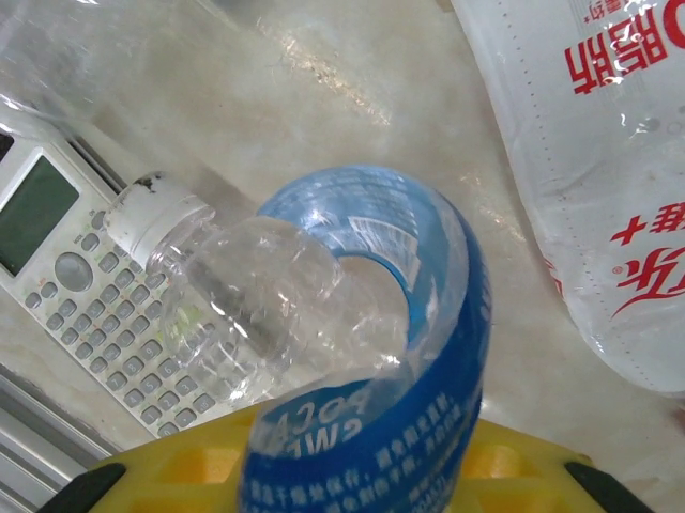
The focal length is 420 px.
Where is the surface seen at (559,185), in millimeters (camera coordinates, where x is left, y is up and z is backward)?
(-62, 22, -121)

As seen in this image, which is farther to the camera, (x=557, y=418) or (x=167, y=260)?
(x=557, y=418)

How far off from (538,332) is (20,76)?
24.0cm

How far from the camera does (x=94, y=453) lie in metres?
0.238

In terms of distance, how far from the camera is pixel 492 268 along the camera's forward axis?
16.5 centimetres

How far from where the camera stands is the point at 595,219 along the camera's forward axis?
0.120m

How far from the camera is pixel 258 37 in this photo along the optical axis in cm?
15.4

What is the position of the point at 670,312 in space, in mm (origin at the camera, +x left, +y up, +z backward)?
(-99, -16, -126)

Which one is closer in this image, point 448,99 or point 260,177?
point 448,99

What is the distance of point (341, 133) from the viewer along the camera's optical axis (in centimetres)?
16.0

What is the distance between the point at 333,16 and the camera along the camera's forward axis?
148 mm

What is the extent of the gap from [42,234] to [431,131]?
170 millimetres

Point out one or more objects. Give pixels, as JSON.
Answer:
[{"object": "crushed blue-labelled bottle", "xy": [364, 354]}]

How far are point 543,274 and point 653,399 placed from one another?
7.1 cm

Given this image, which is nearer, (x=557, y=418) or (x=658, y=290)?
(x=658, y=290)

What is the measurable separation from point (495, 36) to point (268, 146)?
0.090 meters

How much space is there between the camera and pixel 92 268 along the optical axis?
7.19 inches

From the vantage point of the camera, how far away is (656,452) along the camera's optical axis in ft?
0.580
